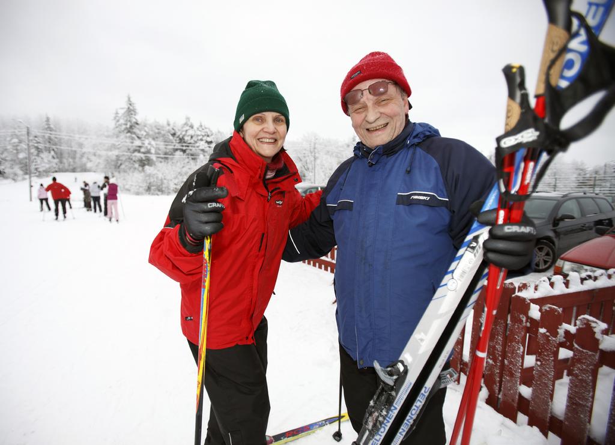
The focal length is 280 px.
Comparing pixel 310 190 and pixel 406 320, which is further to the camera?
pixel 310 190

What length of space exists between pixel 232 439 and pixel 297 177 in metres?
1.88

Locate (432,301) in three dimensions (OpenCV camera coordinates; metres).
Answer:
(0.60, 0.38, 1.34)

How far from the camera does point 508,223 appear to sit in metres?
1.03

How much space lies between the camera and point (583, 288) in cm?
301

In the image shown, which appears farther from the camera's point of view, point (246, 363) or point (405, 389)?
point (246, 363)

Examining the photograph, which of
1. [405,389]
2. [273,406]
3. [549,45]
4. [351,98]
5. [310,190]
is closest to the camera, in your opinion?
[549,45]

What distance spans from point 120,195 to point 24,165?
2907 cm

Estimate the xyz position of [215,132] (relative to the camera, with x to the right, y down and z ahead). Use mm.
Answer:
(-17440, -17043, 53031)

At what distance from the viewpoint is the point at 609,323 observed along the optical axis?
10.4ft

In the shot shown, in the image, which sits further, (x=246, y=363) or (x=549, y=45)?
(x=246, y=363)

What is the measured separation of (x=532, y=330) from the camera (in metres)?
2.42

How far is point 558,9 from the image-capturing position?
823 millimetres

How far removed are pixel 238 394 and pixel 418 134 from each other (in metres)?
1.97

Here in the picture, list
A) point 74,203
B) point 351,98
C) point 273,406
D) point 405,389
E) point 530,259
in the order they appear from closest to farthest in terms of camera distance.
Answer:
point 530,259 → point 405,389 → point 351,98 → point 273,406 → point 74,203

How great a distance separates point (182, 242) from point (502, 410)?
10.2 feet

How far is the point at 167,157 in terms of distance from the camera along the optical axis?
4269 centimetres

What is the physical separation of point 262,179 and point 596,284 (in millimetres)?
3826

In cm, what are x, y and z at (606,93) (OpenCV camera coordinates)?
(86, -37, 81)

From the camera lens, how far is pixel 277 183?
2.06m

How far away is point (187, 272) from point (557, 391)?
3.47 metres

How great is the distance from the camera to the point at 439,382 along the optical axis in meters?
1.48

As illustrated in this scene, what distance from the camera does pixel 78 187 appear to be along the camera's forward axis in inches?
1409
